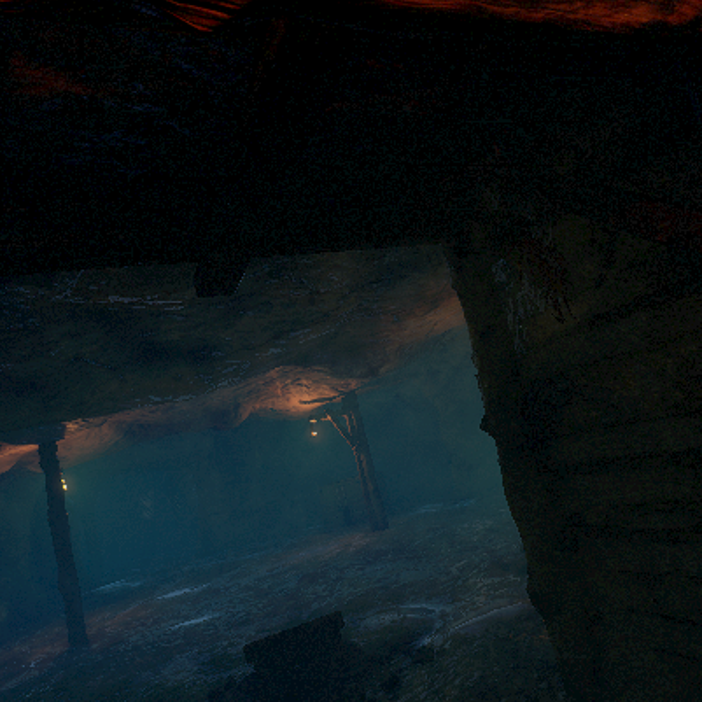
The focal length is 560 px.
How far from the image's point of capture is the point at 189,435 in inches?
972

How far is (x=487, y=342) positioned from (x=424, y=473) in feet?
66.2

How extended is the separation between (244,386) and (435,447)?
1031 centimetres

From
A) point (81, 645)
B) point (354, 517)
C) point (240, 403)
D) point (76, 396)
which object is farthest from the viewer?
point (354, 517)

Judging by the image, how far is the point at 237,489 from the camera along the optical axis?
1024 inches

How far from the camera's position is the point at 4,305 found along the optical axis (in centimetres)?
632

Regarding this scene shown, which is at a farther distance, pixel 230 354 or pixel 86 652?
pixel 86 652

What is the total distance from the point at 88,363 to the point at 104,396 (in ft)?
4.86

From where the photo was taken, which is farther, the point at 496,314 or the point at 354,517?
the point at 354,517

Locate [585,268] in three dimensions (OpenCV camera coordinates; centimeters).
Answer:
(171, -59, 395)

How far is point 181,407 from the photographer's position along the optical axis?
17.2 meters

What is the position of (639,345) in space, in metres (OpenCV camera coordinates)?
(1.89, -0.03, 3.52)

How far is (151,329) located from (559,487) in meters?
6.00

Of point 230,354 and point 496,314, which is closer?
point 496,314

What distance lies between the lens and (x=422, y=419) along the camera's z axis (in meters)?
23.6

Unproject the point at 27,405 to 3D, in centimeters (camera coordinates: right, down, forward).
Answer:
(-501, 86, 914)

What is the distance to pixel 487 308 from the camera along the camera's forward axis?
4577mm

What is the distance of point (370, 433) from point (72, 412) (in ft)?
54.3

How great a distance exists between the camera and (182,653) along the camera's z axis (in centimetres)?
989

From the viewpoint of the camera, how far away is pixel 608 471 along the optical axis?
3.92m

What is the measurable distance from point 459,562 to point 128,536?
2650 cm

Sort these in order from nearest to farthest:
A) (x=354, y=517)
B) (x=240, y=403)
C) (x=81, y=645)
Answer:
(x=81, y=645) < (x=240, y=403) < (x=354, y=517)

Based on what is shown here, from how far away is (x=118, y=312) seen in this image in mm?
7144
